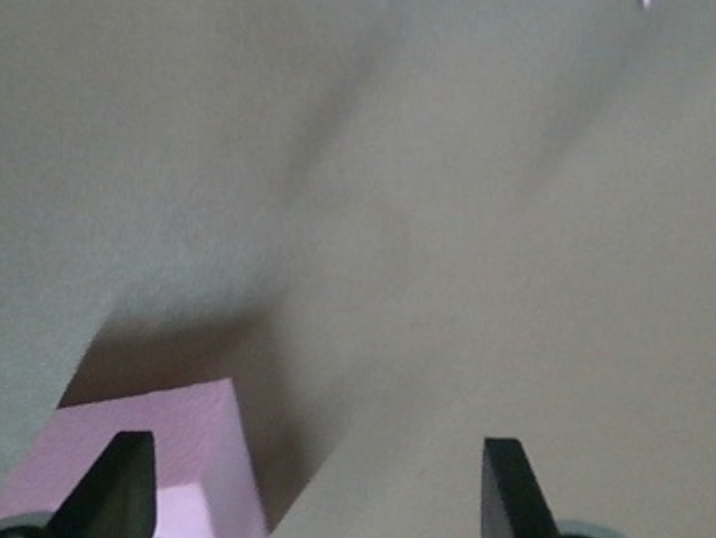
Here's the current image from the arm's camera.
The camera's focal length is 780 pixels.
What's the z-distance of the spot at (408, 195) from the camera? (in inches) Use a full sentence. The estimated depth of the spot at (408, 195) from the camera is 9.5 inches.
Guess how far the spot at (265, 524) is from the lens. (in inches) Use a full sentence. The depth of the spot at (265, 524) is 11.0 inches.
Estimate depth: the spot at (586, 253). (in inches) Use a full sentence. The camera is separated from the spot at (586, 253) by 9.8 inches.
